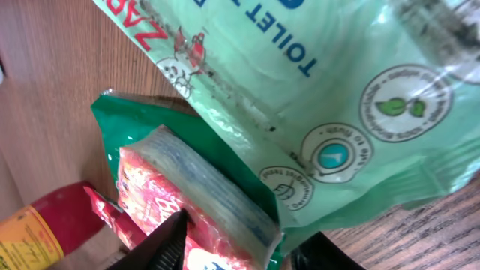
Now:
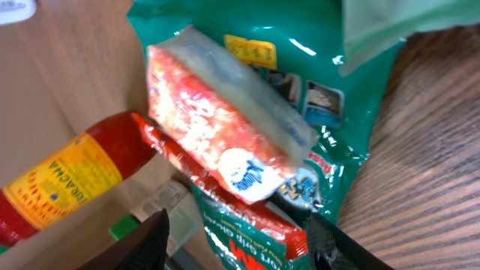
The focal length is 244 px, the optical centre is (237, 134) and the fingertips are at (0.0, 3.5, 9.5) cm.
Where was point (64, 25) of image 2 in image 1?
[30, 98]
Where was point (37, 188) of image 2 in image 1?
out of view
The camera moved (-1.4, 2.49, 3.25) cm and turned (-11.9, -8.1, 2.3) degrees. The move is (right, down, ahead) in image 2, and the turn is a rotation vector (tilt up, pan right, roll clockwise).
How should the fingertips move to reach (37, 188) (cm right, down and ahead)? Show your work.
In image 1: out of view, so can't triangulate
Depth by eye ~ 18.7 cm
Right of the camera ~ -15.6 cm
Down from the camera ~ 4.2 cm
Offset = (right, down, depth) - fingertips = (-15.6, 4.2, 18.7) - (0.0, 3.5, 9.5) = (-15.6, 0.7, 9.2) cm
Between the fingers? no
